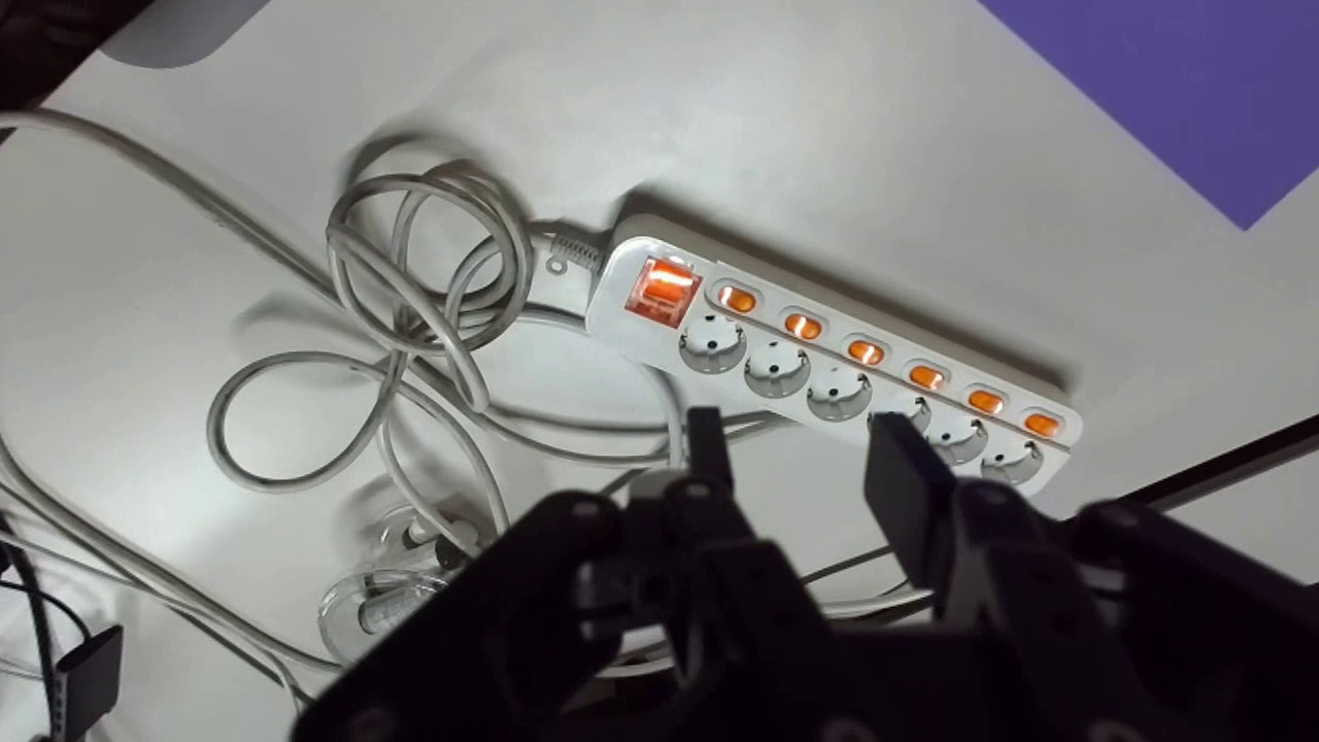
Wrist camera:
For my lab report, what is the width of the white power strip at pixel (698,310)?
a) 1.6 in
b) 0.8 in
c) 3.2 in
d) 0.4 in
c) 3.2 in
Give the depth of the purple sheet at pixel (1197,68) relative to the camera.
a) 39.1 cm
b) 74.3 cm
a) 39.1 cm
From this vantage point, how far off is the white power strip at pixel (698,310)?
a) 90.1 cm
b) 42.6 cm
b) 42.6 cm
